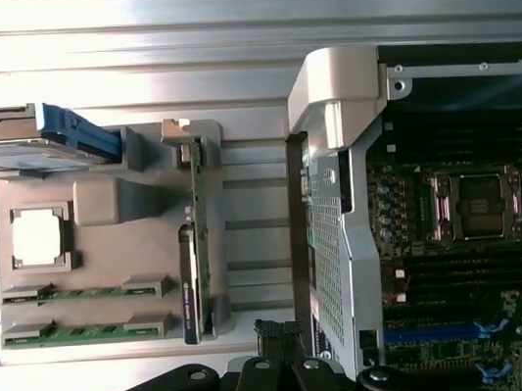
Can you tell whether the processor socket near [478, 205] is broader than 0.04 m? Yep.
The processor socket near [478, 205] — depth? 0.364 m.
